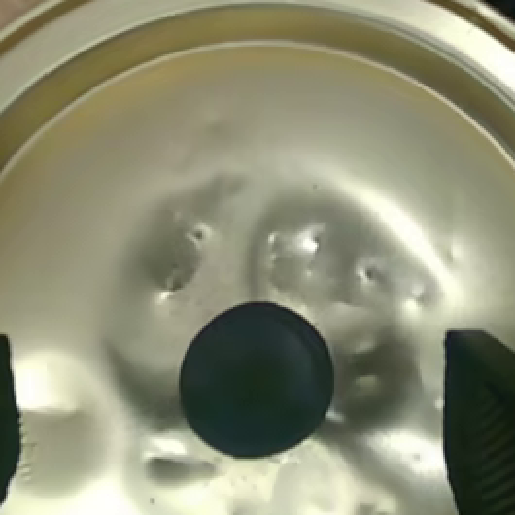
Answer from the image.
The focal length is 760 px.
Input: Splitting the image with a vertical line between the lid and the knob, is the knob in the left or right part?
Output: Left
Input: Say someone nudges the lid straight away from the middle of the picture. Would it slide left or right?
Output: Right
Input: After rotating the image 180 degrees, would the knob be shown higher than the lid?
Output: Yes
